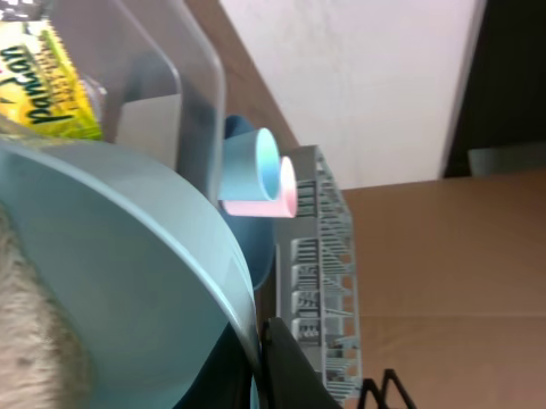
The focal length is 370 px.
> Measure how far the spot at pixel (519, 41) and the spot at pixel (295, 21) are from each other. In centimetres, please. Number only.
39.7
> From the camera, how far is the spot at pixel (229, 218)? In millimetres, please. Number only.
485
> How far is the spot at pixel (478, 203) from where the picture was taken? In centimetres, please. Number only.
112.1
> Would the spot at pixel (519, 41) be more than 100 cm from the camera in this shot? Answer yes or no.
no
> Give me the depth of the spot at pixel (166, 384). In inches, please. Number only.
5.3
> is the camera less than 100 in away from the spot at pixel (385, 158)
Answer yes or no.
yes
